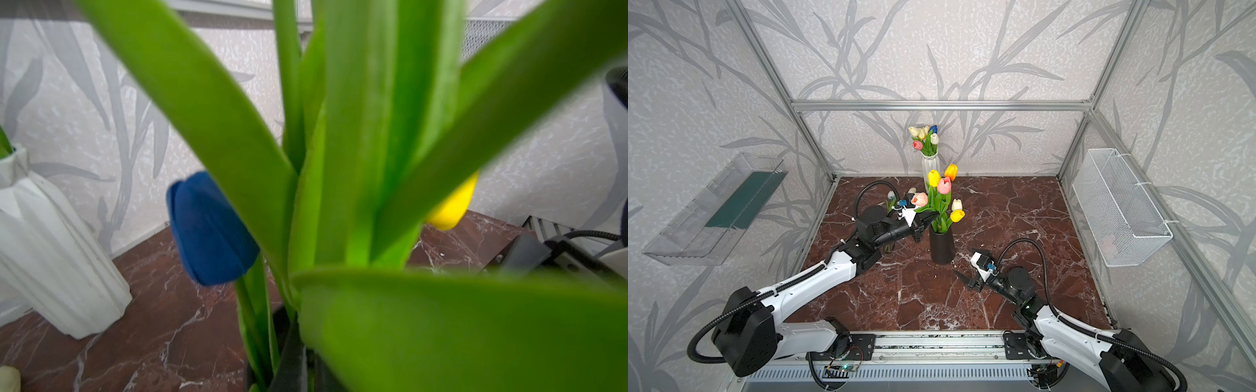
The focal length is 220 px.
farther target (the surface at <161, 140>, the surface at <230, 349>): surface at <161, 140>
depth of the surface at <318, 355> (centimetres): 6.7
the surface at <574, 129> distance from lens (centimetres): 45.5
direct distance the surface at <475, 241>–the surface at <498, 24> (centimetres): 41.2
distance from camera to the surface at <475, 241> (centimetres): 48.2
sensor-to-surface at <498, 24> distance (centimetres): 42.8
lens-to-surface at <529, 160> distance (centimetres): 51.3
